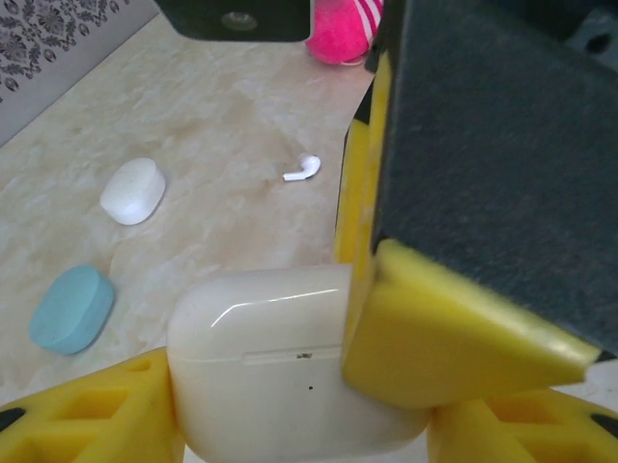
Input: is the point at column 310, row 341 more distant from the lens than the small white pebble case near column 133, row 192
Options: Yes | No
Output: No
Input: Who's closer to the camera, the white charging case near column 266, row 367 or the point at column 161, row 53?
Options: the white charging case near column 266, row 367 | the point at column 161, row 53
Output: the white charging case near column 266, row 367
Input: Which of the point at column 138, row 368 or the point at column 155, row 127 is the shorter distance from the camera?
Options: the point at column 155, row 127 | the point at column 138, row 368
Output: the point at column 138, row 368
